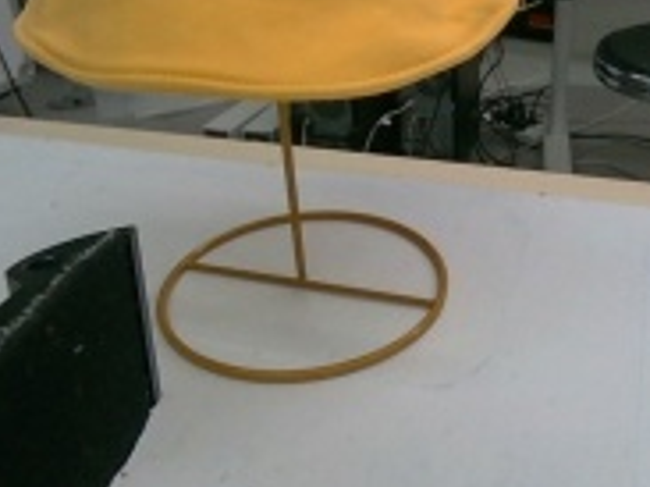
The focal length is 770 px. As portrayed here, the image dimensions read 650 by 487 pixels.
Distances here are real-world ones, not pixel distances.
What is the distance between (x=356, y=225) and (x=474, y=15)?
8.13 inches

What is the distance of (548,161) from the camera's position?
1846 millimetres

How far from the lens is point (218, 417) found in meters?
0.36

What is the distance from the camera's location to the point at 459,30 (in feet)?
0.98

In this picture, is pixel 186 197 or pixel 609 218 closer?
pixel 609 218

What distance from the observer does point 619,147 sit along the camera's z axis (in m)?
1.97

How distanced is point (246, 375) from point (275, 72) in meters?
0.16

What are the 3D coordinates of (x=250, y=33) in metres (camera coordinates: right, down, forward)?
(-0.025, -0.073, 0.272)

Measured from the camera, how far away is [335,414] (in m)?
0.35

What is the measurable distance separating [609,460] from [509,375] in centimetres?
6.5

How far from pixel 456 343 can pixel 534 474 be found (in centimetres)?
9.0

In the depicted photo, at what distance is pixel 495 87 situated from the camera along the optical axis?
7.959ft

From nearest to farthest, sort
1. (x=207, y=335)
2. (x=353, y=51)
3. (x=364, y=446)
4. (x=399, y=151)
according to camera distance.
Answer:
(x=353, y=51) → (x=364, y=446) → (x=207, y=335) → (x=399, y=151)

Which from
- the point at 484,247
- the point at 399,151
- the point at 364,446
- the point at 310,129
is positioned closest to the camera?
the point at 364,446

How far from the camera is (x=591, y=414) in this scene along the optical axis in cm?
33.2

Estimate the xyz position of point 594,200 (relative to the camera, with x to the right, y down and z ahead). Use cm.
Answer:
(18.0, -2.8, 49.5)

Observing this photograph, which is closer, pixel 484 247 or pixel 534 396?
pixel 534 396

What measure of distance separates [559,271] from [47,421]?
386 millimetres

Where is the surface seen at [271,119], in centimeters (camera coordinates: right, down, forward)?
(-12.6, -31.1, 195.1)

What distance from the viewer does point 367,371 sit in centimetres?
37.4

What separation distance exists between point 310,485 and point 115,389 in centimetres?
24.5

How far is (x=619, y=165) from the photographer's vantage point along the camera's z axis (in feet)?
6.22

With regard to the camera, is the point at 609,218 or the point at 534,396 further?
the point at 609,218
